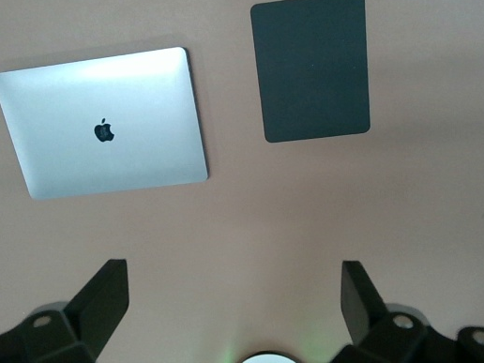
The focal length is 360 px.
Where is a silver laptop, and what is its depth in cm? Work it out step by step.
Location: (102, 124)
Edges: (12, 139), (196, 113)
Size in pixels = sqrt((196 - 12)**2 + (139 - 113)**2) = 186 px
True size ~ 30.6 cm
Depth = focal length * true size / size in pixels = 360 * 30.6 / 186 = 59.2 cm
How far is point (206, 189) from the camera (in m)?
0.603
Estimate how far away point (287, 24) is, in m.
0.529
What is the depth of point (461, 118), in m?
0.561
